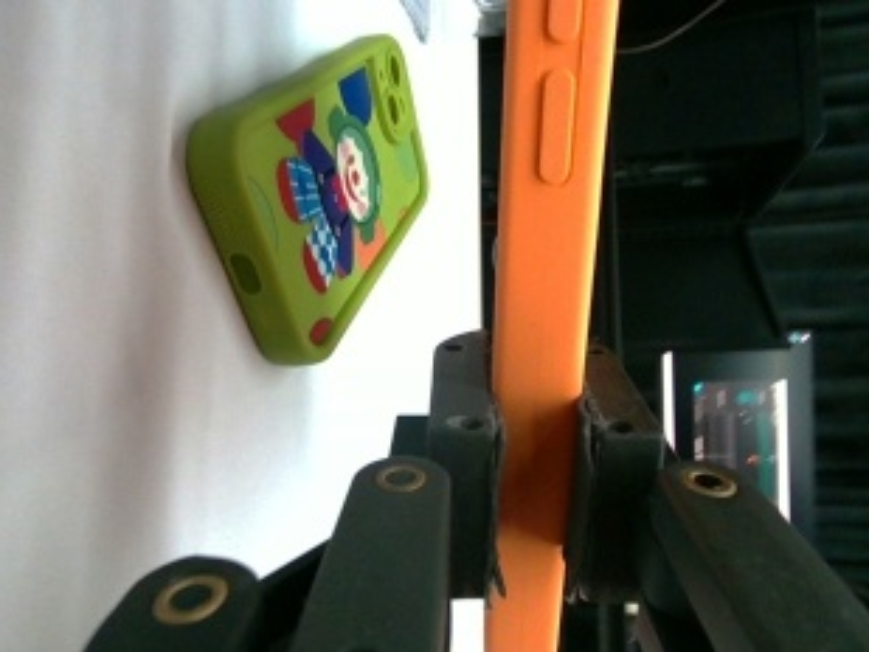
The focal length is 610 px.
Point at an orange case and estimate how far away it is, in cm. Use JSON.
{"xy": [561, 29], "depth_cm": 6.7}
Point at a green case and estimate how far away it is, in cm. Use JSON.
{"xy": [302, 155], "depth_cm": 18.2}
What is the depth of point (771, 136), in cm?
134.1
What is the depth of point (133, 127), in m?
0.13
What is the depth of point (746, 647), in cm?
4.7
